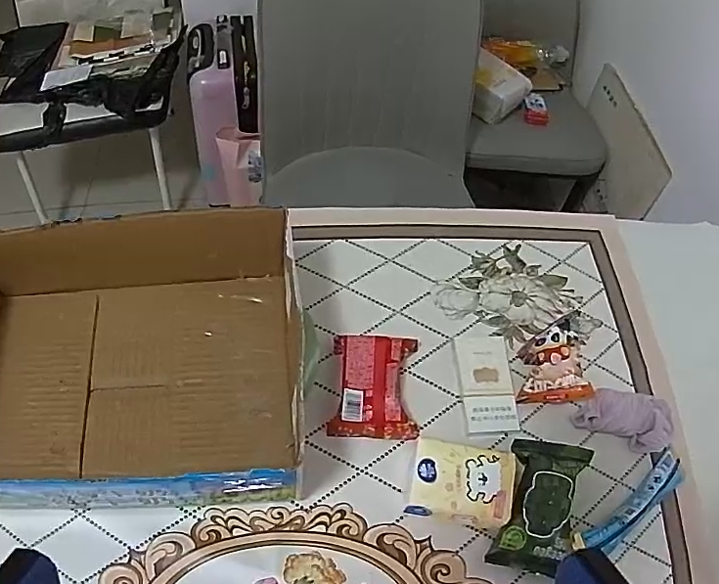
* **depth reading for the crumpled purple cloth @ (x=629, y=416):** 22.3 inches
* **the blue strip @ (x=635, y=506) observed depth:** 20.9 inches
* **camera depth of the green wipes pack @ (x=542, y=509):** 19.9 inches
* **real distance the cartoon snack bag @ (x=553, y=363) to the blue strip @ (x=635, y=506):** 6.7 inches
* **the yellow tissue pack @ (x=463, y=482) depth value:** 20.0 inches
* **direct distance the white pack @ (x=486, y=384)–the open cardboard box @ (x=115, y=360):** 15.1 inches
